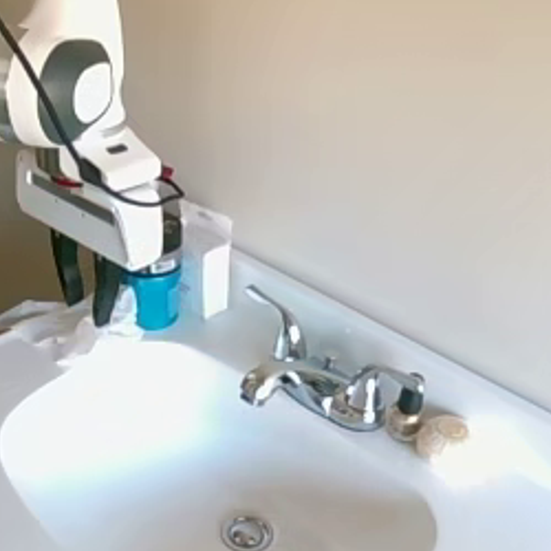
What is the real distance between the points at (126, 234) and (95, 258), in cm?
8.5
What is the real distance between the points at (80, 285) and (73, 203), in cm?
11.9
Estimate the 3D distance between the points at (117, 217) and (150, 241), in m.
0.042
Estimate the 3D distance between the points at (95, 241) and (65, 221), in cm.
5.2
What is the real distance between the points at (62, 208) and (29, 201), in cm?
6.3
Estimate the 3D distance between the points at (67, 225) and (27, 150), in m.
0.088
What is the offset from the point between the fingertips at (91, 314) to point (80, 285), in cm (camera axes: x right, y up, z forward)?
-1.3, 3.1, 0.6
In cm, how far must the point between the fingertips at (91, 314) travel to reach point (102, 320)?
3.5
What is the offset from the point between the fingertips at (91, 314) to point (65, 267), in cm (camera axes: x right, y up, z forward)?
-2.6, 4.9, -1.6
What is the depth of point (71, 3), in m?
0.721
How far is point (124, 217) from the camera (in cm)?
79.1
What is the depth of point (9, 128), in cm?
70.4
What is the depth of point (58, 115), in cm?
69.2
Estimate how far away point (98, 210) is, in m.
0.831
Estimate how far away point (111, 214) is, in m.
0.817
